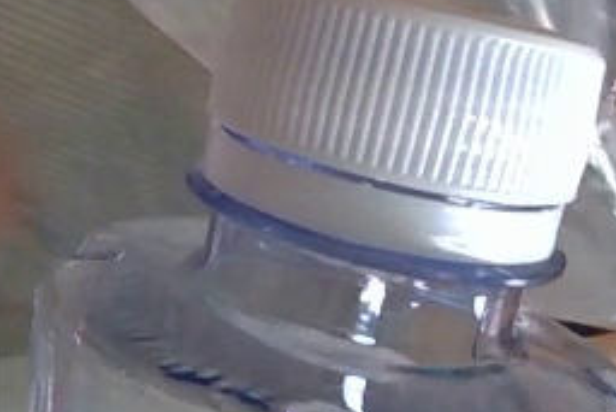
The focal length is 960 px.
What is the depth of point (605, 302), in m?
0.26
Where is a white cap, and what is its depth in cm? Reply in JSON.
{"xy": [403, 124], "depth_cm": 7.1}
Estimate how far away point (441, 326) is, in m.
0.07
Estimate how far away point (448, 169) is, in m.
0.07
